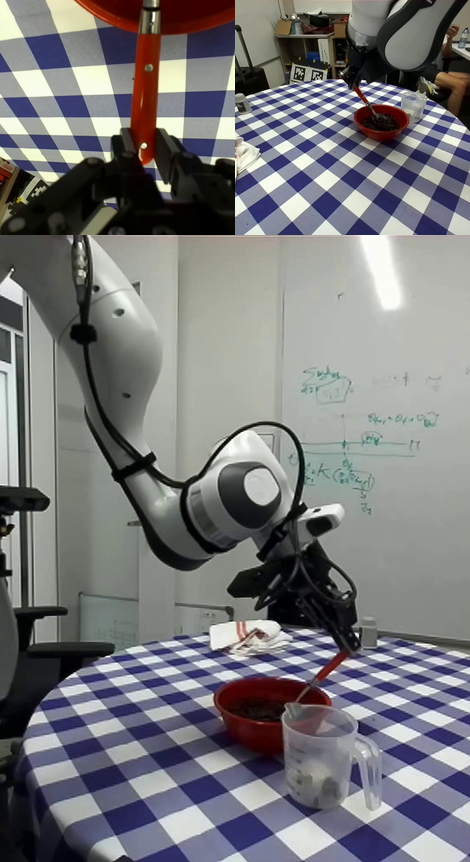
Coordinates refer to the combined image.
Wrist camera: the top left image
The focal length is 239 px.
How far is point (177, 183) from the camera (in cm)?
12.9
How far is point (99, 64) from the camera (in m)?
0.264
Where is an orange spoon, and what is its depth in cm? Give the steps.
Position in the image: (146, 91)
Endpoints: (133, 81), (158, 82)
Size in pixels = √((158 − 133)² + (82 − 81)²) = 25 px
Real size ≈ 1.6 cm
Distance = focal length × real size / size in pixels = 239 × 1.6 / 25 = 15.3 cm
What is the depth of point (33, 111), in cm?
35.9
